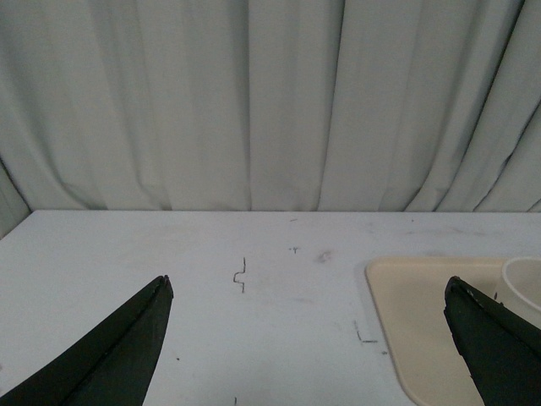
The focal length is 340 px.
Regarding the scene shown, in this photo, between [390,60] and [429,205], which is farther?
[429,205]

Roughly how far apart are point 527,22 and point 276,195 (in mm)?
411

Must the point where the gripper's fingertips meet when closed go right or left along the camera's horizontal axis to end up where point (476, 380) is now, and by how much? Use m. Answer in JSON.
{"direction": "right", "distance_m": 0.045}

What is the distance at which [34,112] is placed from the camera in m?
0.495

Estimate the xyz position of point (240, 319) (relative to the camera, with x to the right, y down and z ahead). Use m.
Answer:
(-0.036, 0.134, 0.405)

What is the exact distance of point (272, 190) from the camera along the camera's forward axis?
0.577m

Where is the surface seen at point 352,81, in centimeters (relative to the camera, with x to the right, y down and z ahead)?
(11.3, -17.2, 46.0)

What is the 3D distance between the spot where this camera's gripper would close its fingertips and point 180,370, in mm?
303

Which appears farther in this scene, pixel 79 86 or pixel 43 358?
pixel 79 86

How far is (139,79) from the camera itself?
0.468m

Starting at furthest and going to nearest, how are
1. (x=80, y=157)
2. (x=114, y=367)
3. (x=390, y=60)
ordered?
(x=80, y=157) > (x=390, y=60) > (x=114, y=367)

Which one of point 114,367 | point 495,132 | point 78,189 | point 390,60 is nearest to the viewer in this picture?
point 114,367

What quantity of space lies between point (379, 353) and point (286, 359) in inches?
4.01

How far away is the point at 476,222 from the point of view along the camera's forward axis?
0.593 metres

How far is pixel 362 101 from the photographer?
1.565 feet

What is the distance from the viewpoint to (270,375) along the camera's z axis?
1.125ft

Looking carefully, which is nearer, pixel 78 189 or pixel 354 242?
pixel 354 242

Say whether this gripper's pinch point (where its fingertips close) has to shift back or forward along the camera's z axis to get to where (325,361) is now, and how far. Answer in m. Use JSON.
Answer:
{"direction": "forward", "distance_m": 0.256}

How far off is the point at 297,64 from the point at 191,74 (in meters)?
0.143

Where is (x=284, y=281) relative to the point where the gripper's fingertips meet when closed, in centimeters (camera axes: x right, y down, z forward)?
(1.0, 7.9, 35.9)

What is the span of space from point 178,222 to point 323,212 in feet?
0.836

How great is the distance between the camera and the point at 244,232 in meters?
0.555

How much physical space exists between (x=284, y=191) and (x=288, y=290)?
19.0 cm

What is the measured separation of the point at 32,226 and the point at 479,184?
0.766 metres

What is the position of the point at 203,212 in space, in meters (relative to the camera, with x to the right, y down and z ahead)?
(-0.120, 0.009, 0.605)

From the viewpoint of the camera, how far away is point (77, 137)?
0.518m

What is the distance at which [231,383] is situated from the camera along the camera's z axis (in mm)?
336
